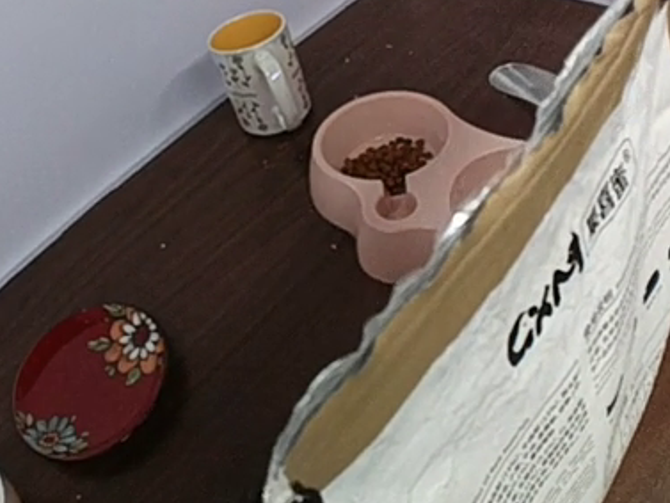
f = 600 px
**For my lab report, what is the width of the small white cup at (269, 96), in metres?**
Maybe 0.08 metres.

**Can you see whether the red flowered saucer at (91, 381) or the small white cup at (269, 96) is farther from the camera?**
The small white cup.

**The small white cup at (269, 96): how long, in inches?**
Around 6 inches, longest side.

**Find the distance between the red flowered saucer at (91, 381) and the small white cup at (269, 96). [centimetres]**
34 centimetres or so.

